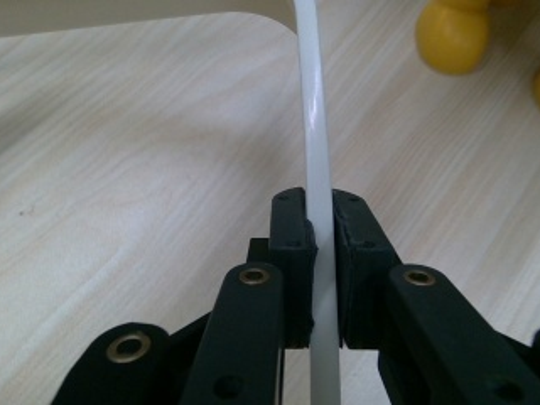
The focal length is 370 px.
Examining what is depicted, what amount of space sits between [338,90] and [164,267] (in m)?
0.120

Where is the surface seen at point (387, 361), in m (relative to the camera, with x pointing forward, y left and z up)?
(0.077, -0.025, -0.034)

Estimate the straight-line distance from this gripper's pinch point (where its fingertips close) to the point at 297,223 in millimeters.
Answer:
25

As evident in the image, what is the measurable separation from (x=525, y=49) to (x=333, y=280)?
195 millimetres

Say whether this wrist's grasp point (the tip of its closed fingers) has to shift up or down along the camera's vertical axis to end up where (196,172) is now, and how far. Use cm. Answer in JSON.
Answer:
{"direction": "up", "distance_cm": 2.1}

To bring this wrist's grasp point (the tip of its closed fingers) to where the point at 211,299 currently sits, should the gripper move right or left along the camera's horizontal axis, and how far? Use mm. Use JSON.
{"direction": "left", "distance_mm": 38}

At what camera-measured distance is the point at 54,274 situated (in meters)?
0.155

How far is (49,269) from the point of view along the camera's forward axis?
15.5 centimetres

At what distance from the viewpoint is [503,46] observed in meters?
0.196

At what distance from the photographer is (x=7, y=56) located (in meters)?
0.195

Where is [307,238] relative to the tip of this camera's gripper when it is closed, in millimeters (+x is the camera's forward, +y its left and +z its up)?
(-28, 5, -1)

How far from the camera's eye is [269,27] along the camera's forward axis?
201 millimetres

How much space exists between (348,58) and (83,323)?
0.578ft

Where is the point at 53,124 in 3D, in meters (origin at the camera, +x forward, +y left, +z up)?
(0.180, 0.104, 0.038)

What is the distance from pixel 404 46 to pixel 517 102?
65mm

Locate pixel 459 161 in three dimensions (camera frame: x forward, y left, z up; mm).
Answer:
(171, -91, 20)

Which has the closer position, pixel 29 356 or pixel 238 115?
pixel 29 356

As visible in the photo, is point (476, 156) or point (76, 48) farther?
point (76, 48)

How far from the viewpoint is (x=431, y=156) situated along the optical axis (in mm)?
172

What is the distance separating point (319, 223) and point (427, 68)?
0.468ft

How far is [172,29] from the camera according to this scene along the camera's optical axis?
0.658 feet

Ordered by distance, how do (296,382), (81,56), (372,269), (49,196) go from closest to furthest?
(372,269) < (296,382) < (49,196) < (81,56)

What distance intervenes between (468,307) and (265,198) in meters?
0.111

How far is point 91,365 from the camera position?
0.187 ft

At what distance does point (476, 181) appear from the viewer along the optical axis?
167 mm

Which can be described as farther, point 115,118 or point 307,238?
point 115,118

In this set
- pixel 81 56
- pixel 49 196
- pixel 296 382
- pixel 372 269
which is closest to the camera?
pixel 372 269
